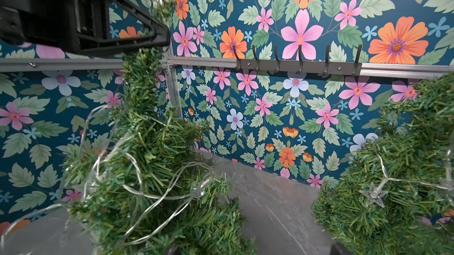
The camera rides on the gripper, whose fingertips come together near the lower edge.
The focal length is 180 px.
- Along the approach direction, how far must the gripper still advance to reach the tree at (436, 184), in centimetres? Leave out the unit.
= 10
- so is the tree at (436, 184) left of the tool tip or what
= No
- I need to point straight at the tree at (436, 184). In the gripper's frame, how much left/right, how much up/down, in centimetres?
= right by 20, then down by 3
